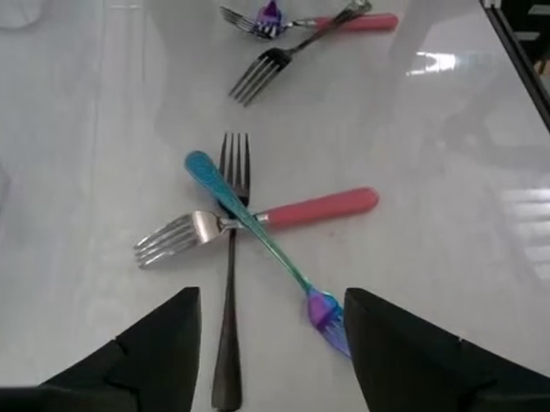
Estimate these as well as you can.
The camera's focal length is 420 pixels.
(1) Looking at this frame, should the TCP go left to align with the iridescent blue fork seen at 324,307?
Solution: Nope.
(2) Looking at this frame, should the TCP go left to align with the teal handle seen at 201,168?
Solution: Yep.
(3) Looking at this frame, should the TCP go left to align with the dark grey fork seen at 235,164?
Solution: Yep.
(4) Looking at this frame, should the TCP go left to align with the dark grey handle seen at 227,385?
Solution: Yep.
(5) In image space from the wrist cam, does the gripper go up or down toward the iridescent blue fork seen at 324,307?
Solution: Down.
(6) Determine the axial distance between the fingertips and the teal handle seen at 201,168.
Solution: 22.4 cm.
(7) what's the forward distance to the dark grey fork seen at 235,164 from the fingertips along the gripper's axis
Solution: 24.9 cm.
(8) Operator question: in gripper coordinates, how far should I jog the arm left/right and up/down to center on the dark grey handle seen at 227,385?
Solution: Left 1.6 cm, down 12.6 cm.
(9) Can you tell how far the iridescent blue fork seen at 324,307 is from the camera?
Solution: 28.9 cm.
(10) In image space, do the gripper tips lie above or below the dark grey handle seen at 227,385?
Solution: Above.
